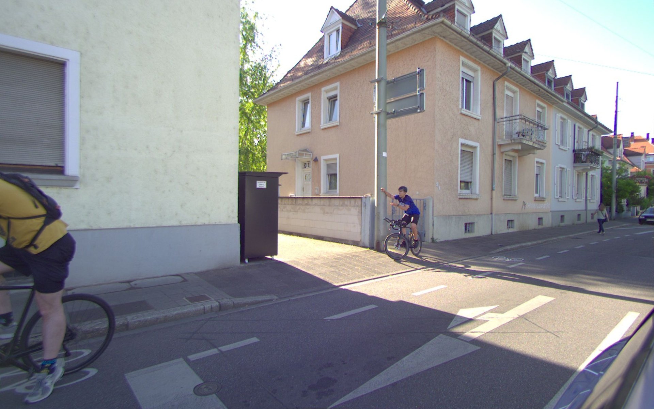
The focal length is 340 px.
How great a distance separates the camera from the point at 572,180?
2266 cm

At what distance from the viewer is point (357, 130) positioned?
49.3 ft

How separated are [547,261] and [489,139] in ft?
24.5

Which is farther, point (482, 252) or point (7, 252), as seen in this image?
point (482, 252)

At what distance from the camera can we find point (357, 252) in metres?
8.97

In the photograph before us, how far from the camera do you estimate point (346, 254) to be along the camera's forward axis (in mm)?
8622

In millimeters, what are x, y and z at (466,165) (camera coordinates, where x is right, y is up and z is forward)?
(5931, 1389, 13923)

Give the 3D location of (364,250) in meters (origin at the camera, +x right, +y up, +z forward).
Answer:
(1.14, -1.31, 9.30)

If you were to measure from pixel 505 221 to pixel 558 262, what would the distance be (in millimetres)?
7623

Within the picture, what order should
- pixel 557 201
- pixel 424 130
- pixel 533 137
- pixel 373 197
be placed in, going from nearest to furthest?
pixel 373 197 < pixel 424 130 < pixel 533 137 < pixel 557 201

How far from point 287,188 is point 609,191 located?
30621 mm

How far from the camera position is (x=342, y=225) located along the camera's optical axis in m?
10.8

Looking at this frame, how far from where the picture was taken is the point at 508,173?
16618 millimetres

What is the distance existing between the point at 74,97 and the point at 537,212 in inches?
814

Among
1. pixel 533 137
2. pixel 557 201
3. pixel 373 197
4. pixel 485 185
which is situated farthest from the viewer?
pixel 557 201

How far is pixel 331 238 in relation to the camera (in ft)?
36.6

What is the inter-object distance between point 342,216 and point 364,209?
1000 mm

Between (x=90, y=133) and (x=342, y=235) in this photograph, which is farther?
(x=342, y=235)

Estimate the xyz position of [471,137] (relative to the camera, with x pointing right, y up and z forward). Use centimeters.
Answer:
(608, 248, 1380)

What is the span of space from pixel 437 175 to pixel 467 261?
4224 millimetres

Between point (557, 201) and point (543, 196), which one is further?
point (557, 201)

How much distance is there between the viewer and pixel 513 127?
16816 mm

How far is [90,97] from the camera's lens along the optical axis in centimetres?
553
